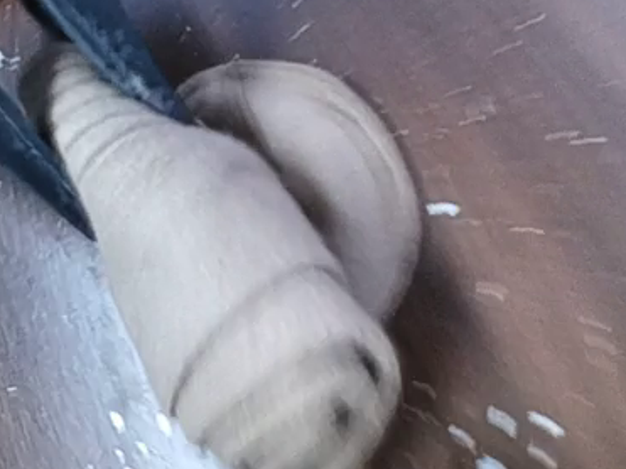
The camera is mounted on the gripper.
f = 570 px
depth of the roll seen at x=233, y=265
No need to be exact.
roughly 9 centimetres
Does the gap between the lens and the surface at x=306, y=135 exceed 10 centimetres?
yes
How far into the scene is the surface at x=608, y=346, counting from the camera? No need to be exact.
roughly 12 centimetres
